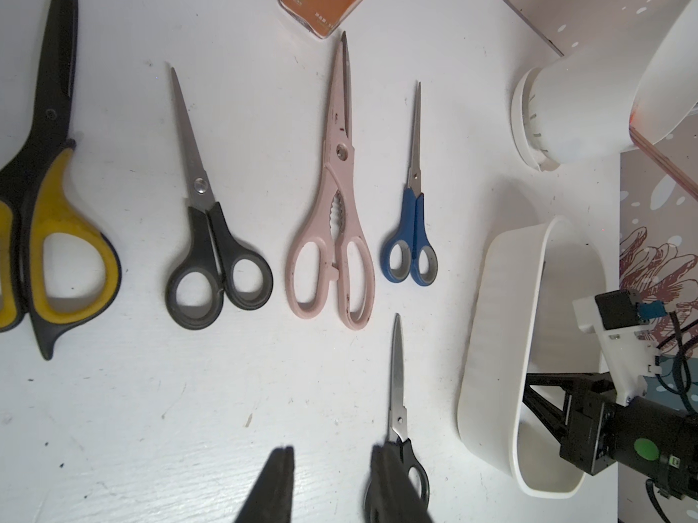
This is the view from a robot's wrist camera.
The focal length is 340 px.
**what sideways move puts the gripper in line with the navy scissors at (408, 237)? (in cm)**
6.4 centimeters to the right

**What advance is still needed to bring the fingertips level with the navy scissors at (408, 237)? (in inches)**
8.1 inches

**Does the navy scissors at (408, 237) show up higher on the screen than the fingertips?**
yes

